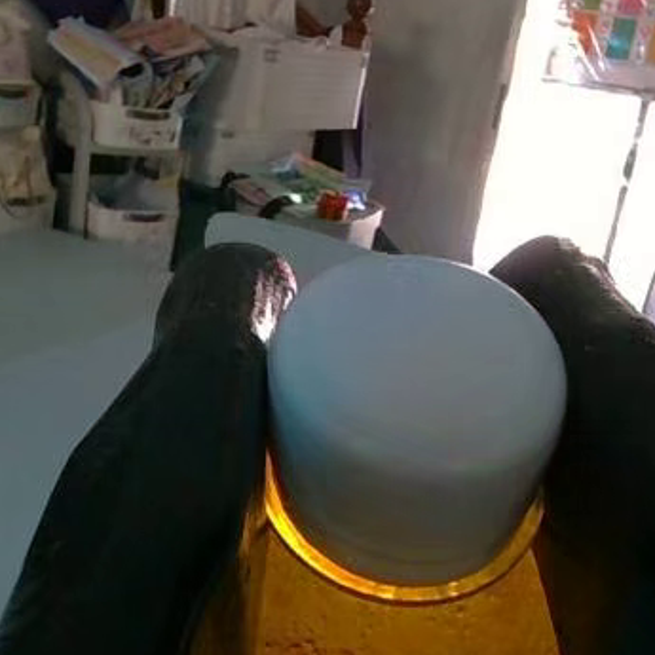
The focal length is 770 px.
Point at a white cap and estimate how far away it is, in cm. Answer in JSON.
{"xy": [416, 376], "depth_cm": 6.6}
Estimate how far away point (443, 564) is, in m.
0.069
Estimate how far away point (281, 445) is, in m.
0.069
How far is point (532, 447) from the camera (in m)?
0.064
